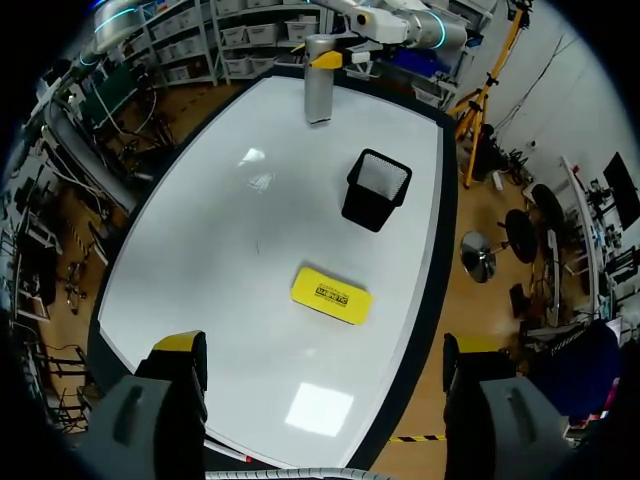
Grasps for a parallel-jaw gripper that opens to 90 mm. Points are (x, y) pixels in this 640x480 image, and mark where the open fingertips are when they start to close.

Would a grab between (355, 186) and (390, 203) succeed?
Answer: No

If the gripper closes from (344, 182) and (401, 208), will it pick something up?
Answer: Yes

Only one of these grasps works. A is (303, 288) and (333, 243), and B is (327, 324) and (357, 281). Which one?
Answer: B

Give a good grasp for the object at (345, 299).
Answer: [[321, 320], [339, 276]]

